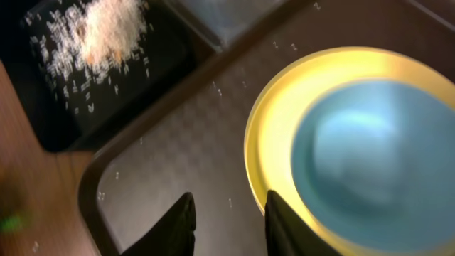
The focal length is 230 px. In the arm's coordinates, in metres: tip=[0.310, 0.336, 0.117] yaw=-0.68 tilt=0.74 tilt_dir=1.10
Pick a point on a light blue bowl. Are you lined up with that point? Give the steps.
Light blue bowl: pixel (373, 156)
Going straight down, the gripper lands at: (251, 203)
Error right in the image ≈ 0.109 m
Error up in the image ≈ 0.040 m
Image right, in the arm's axes = (cos(yaw), sin(yaw)) = (cos(-0.68), sin(-0.68)) = (0.778, -0.629)
Image up, in the arm's axes = (-sin(yaw), cos(yaw)) = (0.629, 0.778)
Move = error right × image right + error up × image up = 0.109 × (0.778, -0.629) + 0.040 × (0.629, 0.778) = (0.110, -0.037) m
Target = tip + move = (0.310, 0.336) + (0.110, -0.037) = (0.420, 0.299) m
Distance to move = √(0.110² + (-0.037)²) = 0.116 m
Lined up (within 0.02 m)? 0.116 ≥ 0.02, so no
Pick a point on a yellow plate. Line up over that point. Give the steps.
Yellow plate: pixel (323, 71)
Going straight down, the gripper lands at: (251, 203)
Error right in the image ≈ 0.071 m
Error up in the image ≈ 0.117 m
Image right, in the arm's axes = (cos(yaw), sin(yaw)) = (cos(-0.68), sin(-0.68)) = (0.778, -0.629)
Image up, in the arm's axes = (-sin(yaw), cos(yaw)) = (0.629, 0.778)
Move = error right × image right + error up × image up = 0.071 × (0.778, -0.629) + 0.117 × (0.629, 0.778) = (0.129, 0.046) m
Target = tip + move = (0.310, 0.336) + (0.129, 0.046) = (0.439, 0.382) m
Distance to move = √(0.129² + 0.046²) = 0.137 m
Lined up before moving (within 0.02 m)? 0.137 ≥ 0.02, so no
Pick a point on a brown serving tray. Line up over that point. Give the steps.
Brown serving tray: pixel (174, 153)
Going straight down, the gripper lands at: (251, 203)
Error right in the image ≈ -0.077 m
Error up in the image ≈ 0.047 m
Image right, in the arm's axes = (cos(yaw), sin(yaw)) = (cos(-0.68), sin(-0.68)) = (0.778, -0.629)
Image up, in the arm's axes = (-sin(yaw), cos(yaw)) = (0.629, 0.778)
Move = error right × image right + error up × image up = -0.077 × (0.778, -0.629) + 0.047 × (0.629, 0.778) = (-0.030, 0.085) m
Target = tip + move = (0.310, 0.336) + (-0.030, 0.085) = (0.280, 0.421) m
Distance to move = √((-0.030)² + 0.085²) = 0.090 m
Lined up before moving (within 0.02 m)? 0.090 ≥ 0.02, so no
